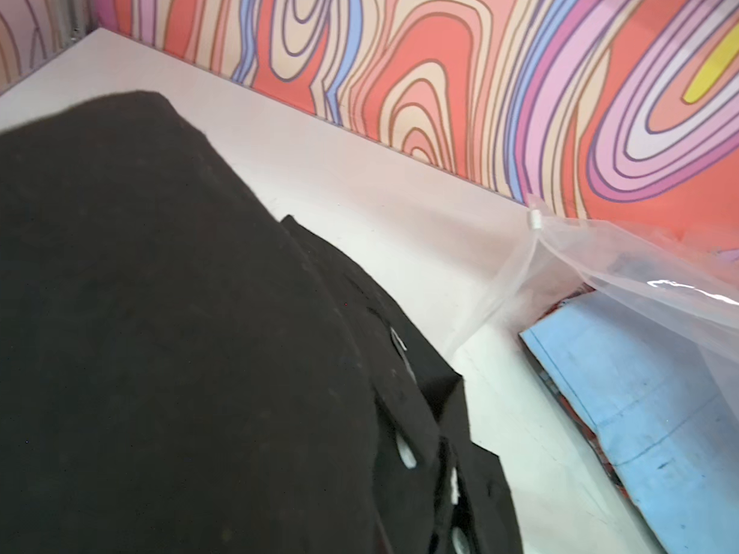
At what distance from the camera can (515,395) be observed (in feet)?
1.278

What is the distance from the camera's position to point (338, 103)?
0.565 m

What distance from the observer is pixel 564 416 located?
0.397 meters

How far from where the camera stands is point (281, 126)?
50.5 cm

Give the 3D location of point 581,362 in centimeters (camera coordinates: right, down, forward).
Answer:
(19.4, 7.5, 39.2)

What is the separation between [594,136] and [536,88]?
0.346 feet

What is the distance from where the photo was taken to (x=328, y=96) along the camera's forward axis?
56.1cm

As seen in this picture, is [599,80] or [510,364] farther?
[599,80]

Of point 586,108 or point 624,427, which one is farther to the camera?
point 586,108

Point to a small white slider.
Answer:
(536, 221)

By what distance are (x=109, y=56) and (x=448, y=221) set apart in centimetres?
45.2

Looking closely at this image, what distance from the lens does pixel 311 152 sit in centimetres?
49.7

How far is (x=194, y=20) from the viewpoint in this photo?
505 millimetres

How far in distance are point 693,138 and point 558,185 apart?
15.6 cm

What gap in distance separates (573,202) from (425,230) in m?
0.286

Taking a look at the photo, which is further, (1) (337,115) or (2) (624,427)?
(1) (337,115)

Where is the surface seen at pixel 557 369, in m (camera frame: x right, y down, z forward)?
(0.171, 0.080, 0.388)

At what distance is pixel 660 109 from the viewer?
0.544 meters
